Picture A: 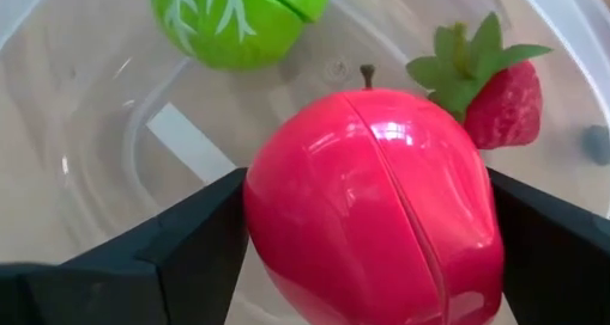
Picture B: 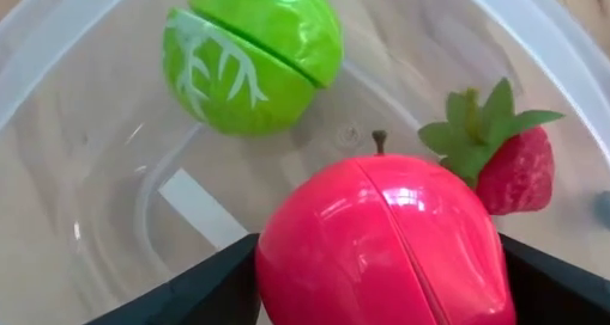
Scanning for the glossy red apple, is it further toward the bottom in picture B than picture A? Yes
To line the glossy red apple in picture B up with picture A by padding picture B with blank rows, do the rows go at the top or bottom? Bottom
